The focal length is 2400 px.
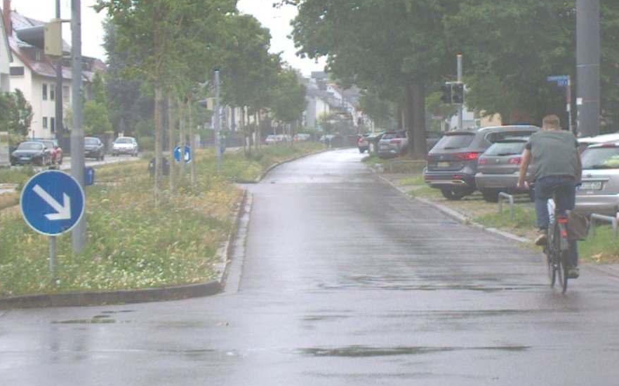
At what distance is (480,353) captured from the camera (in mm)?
16616

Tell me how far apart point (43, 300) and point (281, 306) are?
212cm

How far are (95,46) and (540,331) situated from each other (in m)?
9.73

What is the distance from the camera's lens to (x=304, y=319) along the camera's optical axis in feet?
72.0

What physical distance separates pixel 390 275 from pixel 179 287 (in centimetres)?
197

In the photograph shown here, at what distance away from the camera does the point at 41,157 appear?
22017mm

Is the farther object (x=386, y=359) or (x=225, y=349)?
(x=225, y=349)

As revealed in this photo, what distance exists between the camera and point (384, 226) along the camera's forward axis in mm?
22365

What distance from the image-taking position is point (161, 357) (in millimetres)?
22596

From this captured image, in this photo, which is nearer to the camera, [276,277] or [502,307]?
[502,307]

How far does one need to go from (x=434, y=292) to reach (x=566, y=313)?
3275mm

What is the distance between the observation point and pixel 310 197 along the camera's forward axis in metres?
22.3

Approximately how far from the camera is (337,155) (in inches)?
871

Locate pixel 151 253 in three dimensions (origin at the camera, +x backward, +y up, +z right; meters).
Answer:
(-24.08, -0.60, -1.58)

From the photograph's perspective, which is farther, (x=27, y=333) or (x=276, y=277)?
(x=276, y=277)

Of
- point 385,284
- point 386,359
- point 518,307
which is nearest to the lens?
point 386,359

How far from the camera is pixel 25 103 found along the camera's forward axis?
22643 millimetres

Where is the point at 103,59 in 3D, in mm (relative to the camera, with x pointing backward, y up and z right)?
(-26942, 1493, -2308)

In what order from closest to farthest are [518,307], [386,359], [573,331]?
[386,359]
[573,331]
[518,307]

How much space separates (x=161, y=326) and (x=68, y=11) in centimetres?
307

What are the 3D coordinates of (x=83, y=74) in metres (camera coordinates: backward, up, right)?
(-22.26, 1.09, -2.10)

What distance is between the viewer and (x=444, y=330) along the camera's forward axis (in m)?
18.7

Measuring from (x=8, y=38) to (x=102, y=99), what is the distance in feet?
15.6
